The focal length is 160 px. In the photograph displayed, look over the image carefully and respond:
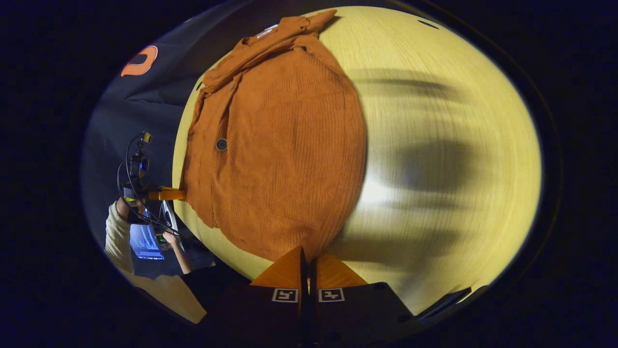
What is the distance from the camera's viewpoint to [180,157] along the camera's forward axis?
41.0 cm

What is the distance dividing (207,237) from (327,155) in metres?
0.341

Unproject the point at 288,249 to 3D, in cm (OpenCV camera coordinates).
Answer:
(-2.3, 8.6, 14.9)

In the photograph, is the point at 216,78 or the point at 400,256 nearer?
the point at 400,256

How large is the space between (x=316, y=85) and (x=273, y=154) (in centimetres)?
10.1

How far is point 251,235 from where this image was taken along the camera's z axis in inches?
7.04

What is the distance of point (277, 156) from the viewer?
0.164 m

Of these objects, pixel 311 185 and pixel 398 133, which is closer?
pixel 398 133

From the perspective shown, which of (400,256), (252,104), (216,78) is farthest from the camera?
(216,78)

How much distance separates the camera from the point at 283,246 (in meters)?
0.152

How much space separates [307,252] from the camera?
13.1 cm

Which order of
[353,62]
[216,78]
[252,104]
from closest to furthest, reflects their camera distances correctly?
[353,62] < [252,104] < [216,78]

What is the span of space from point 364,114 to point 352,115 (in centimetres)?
1.3

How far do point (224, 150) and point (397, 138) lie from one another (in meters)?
0.229

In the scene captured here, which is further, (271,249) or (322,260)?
(271,249)

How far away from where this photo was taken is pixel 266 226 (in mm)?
165

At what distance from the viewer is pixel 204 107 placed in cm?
30.5

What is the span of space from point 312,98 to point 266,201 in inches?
5.40

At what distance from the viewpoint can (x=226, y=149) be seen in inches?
8.32

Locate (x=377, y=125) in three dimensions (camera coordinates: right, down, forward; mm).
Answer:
(59, -52, 121)

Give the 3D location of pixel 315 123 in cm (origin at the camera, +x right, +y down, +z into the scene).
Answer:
(0.5, -6.1, 14.3)

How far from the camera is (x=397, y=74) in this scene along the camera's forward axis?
4.14 inches

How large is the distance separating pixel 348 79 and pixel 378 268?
21.9cm
